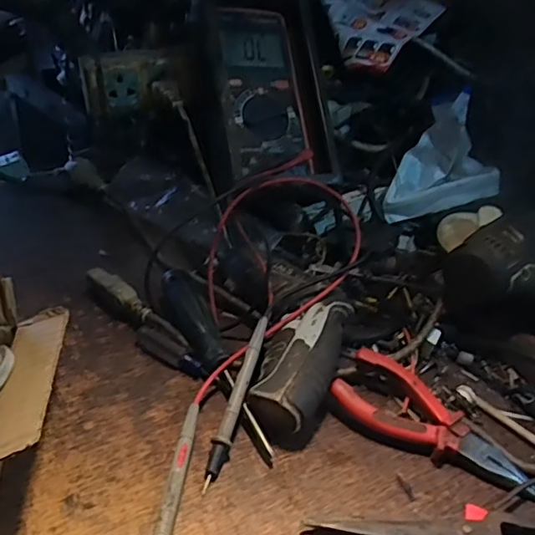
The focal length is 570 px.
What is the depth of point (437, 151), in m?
0.52
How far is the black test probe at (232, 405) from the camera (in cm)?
36.8
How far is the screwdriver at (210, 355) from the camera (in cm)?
39.7
